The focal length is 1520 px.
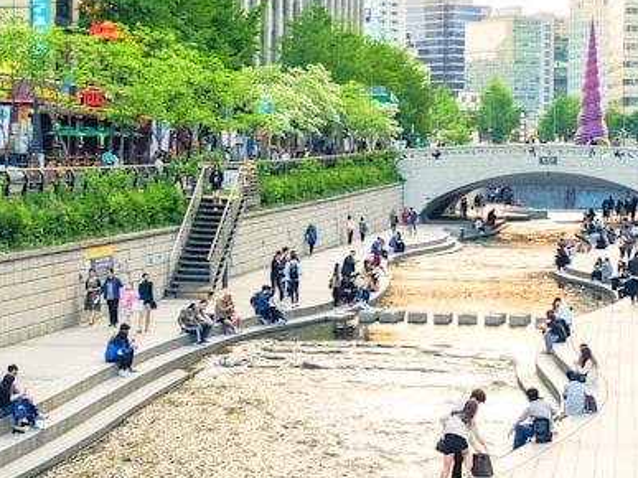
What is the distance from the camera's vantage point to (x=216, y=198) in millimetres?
53864

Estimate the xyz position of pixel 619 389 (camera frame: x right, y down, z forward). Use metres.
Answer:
(5.99, 3.02, 30.00)

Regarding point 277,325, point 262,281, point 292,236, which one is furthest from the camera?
point 292,236

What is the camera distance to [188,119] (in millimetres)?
61094

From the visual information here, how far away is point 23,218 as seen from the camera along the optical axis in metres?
38.6

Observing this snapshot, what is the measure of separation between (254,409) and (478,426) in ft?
15.5

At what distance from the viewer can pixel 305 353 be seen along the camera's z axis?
3895 centimetres

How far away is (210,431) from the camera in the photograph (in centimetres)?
2886

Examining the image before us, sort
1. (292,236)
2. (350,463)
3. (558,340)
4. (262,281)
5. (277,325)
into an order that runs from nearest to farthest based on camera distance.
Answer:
1. (350,463)
2. (558,340)
3. (277,325)
4. (262,281)
5. (292,236)

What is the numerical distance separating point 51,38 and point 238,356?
19747mm

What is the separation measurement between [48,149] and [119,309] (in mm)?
39625

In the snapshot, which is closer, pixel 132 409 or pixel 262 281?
pixel 132 409

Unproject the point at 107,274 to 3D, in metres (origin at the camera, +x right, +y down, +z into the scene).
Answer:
(-5.79, 0.97, 42.78)

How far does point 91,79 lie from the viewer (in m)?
58.8

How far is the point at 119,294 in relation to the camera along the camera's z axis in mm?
39675

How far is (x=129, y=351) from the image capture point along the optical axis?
108 feet

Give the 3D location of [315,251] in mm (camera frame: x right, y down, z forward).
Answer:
(-127, 562, 69545)

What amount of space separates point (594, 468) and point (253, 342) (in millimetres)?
19774

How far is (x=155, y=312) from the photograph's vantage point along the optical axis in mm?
44768

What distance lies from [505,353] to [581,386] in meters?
12.2

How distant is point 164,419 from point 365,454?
205 inches

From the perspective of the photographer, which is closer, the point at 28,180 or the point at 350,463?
the point at 350,463

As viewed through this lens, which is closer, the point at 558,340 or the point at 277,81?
the point at 558,340
